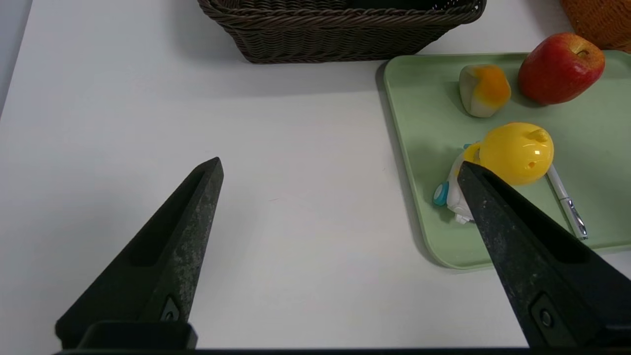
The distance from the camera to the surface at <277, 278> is 300mm.
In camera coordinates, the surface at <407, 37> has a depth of 359mm.
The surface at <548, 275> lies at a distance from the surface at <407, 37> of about 340mm.
